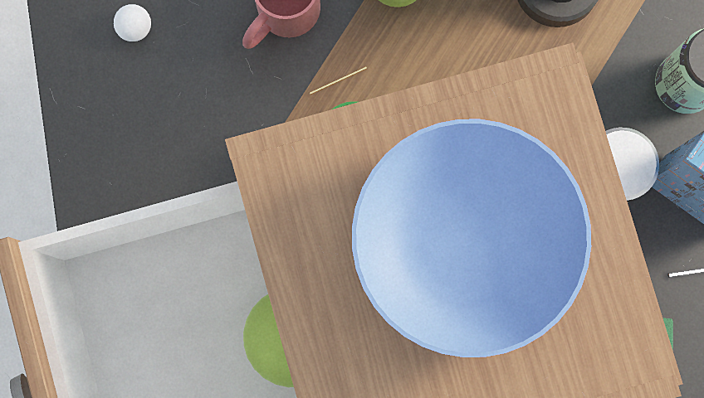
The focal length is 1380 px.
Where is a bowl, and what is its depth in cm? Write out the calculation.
Location: (471, 238)
Edges: (352, 238), (590, 238)
Apparent span = 590 - 352 = 238 px
Physical span ~ 16.1 cm
Depth = focal length * physical span / apparent span = 1380 * 16.1 / 238 = 93.4 cm
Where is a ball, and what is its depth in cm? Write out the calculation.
Location: (132, 22)
Edges: (114, 22), (150, 22)
Apparent span = 150 - 114 = 36 px
Physical span ~ 3.9 cm
Depth = focal length * physical span / apparent span = 1380 * 3.9 / 36 = 149.5 cm
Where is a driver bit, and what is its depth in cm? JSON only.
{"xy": [338, 80], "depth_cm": 149.6}
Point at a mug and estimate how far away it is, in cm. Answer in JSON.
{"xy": [281, 22], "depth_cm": 144.0}
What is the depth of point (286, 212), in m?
0.973
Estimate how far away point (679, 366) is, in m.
1.465
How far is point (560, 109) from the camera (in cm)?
98.1
